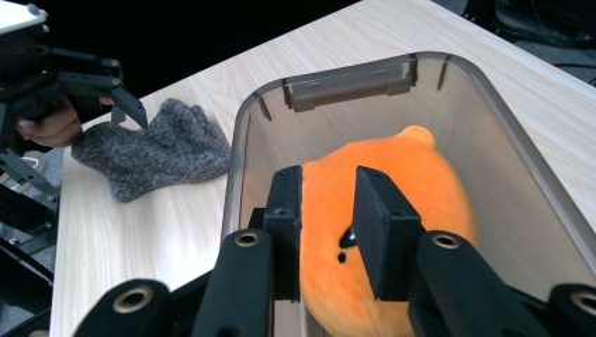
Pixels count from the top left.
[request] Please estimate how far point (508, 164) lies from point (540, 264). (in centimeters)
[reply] About 5.3 cm.
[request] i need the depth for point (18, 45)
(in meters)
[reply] 0.244 m or so.
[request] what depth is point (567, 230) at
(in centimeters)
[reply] Estimated at 13.1 cm.
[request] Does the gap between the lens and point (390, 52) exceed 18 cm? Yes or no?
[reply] yes
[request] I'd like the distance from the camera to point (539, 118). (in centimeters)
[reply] It's roughly 31.7 cm from the lens.
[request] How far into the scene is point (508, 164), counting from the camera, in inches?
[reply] Looks like 6.6 in.
